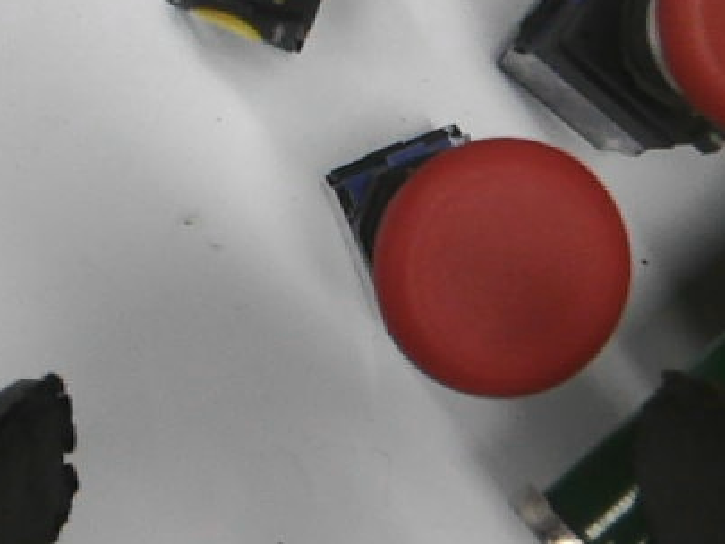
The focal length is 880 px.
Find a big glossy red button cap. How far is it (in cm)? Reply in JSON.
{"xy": [500, 258], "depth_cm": 12.7}
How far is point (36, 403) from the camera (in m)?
0.106
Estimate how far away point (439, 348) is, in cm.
12.7
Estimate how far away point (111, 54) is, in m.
0.188
